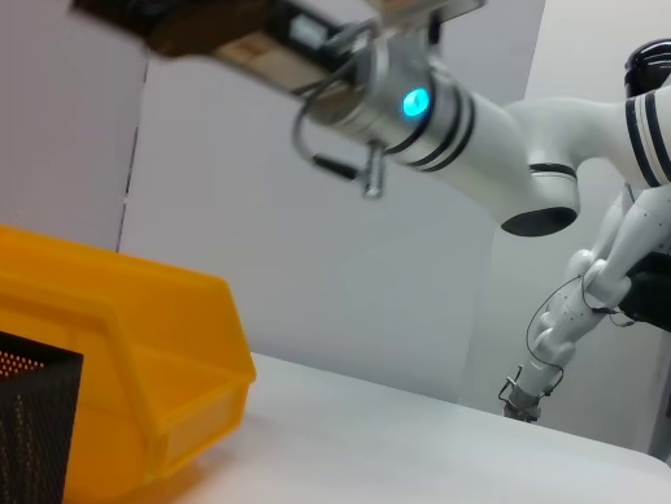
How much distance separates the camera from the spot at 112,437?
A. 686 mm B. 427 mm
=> B
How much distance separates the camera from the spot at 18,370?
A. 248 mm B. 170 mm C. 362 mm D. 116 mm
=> C
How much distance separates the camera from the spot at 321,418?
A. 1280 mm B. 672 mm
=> B
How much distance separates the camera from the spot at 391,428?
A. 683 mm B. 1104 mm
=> A
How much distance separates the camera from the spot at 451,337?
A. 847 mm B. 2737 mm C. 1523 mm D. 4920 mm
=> A
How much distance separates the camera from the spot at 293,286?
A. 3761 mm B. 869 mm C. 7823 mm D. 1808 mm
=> B
